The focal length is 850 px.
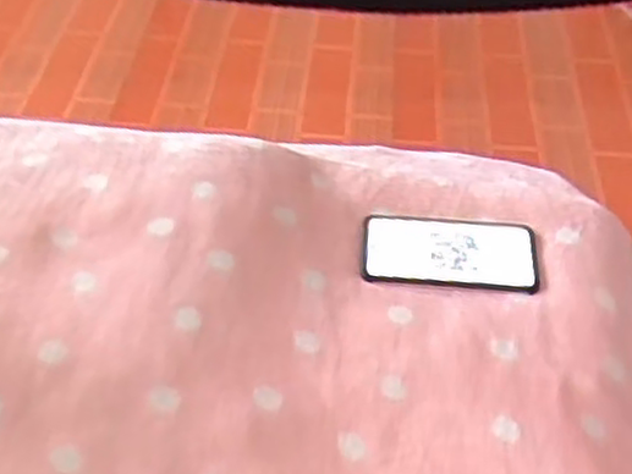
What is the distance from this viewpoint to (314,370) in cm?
70.9

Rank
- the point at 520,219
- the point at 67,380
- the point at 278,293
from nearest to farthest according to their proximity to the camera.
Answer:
the point at 67,380, the point at 278,293, the point at 520,219

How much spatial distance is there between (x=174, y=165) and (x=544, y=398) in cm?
40.8

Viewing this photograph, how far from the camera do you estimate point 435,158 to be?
933 mm

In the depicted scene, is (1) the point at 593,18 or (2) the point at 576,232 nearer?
(2) the point at 576,232

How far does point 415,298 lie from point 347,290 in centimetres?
6.2

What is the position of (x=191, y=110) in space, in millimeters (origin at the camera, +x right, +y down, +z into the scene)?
(-264, -268, 1802)

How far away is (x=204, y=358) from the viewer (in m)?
0.689

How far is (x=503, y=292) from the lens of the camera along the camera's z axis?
0.780m

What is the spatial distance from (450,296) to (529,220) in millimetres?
129

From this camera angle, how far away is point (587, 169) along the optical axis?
1682 millimetres

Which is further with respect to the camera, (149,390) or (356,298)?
(356,298)

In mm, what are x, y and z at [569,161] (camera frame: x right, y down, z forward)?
(501, -149, 1691)

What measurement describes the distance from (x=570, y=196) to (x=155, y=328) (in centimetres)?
43.9

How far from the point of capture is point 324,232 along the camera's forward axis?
2.683 feet

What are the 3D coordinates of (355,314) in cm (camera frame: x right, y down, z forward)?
(3.5, 6.9, 75.8)

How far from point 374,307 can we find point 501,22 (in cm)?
133.3

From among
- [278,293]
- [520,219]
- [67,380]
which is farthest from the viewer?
[520,219]

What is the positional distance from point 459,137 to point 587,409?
1.128m

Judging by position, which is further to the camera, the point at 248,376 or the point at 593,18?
the point at 593,18

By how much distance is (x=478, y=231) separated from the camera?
2.716ft

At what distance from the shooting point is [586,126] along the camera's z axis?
172.9cm

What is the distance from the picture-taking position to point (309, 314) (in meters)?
0.750
